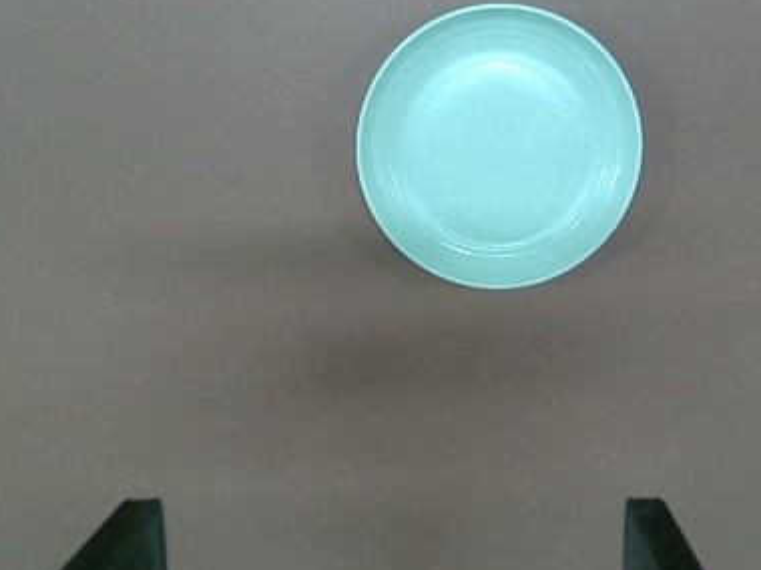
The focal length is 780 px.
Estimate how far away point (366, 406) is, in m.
0.60
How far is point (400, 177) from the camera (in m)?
0.56
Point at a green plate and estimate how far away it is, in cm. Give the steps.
Pixel: (500, 121)
Edges: (358, 146), (641, 146)
Span in the image = 641 - 358 = 283 px
Physical span ≈ 19.5 cm
Depth = focal length · physical span / span in the image = 780 · 19.5 / 283 = 53.7 cm
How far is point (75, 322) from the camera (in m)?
0.58
